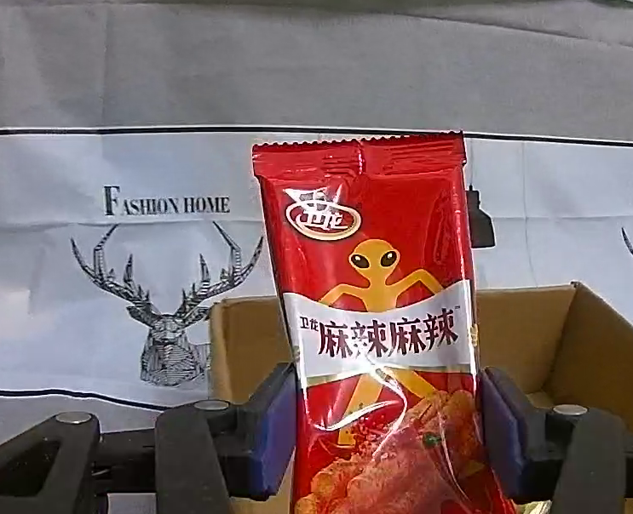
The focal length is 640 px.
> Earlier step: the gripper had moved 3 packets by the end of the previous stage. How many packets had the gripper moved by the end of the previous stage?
3 packets
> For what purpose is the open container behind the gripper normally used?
Storing or transporting items
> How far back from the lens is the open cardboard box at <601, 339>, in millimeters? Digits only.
432
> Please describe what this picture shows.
A gripper with two dark jaws holds a shiny red snack packet bearing a yellow alien-like figure, in front of an open brown box and a grey and white cloth printed with a deer's head.
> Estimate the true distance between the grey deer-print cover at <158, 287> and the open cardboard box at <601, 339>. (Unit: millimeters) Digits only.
405
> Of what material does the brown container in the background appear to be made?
Cardboard
